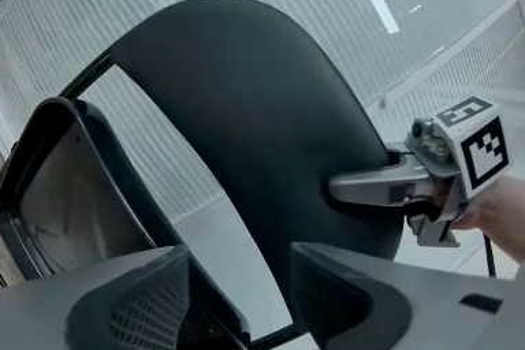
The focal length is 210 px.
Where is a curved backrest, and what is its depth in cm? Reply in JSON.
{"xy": [246, 85], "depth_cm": 21.4}
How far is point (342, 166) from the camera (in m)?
0.212
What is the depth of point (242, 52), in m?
0.211
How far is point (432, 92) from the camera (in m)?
0.501
